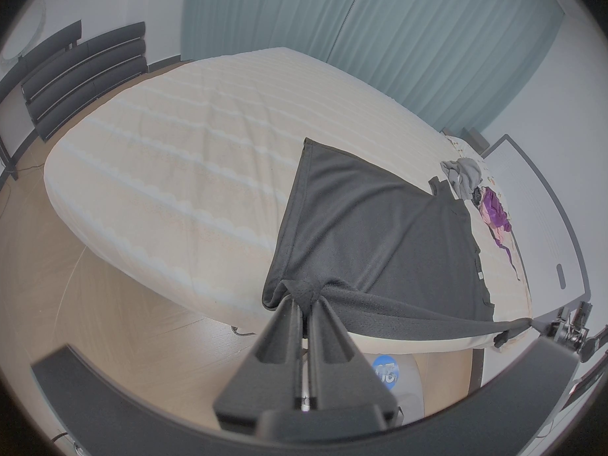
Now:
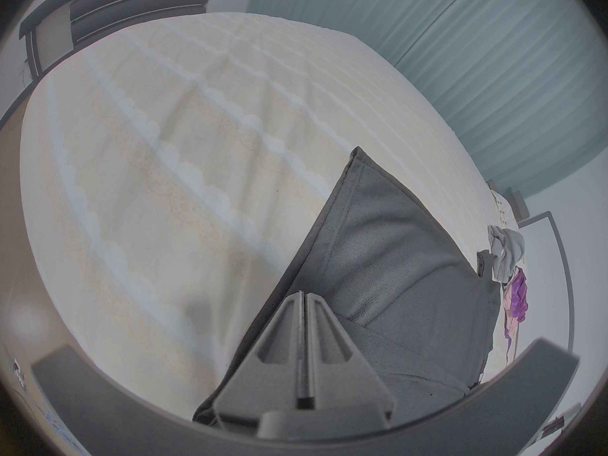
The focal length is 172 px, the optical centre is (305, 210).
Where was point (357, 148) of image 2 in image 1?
[306, 138]
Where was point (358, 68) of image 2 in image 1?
[295, 81]
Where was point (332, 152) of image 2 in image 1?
[293, 145]
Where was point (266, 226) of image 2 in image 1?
[272, 184]
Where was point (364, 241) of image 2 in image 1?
[323, 181]
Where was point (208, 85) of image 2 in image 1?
[211, 127]
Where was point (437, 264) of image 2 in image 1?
[382, 188]
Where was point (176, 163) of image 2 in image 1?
[219, 169]
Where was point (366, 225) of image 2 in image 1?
[322, 174]
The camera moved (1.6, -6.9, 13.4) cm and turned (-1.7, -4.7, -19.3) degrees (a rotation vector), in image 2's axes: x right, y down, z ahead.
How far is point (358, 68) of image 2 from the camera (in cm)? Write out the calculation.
In image 1: (295, 81)
Lens distortion: too large to triangulate
Depth by eye ≈ 38.3 cm
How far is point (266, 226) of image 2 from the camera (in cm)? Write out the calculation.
In image 1: (272, 184)
Lens distortion: small
Without the rotation = (272, 184) rotated by (1.7, 4.7, 19.3) degrees = (297, 172)
Parallax in y = 172 − 226 = -54 px
Pixels from centre = 172 − 210 = -38 px
Depth = (focal length × move down − pixels from centre × move ahead) / parallax = (172 × (-6.9) − (-38) × 13.4) / (-54) = (-1186.8 − (-509.2)) / (-54) = -677.6 / (-54) = 12.5 cm
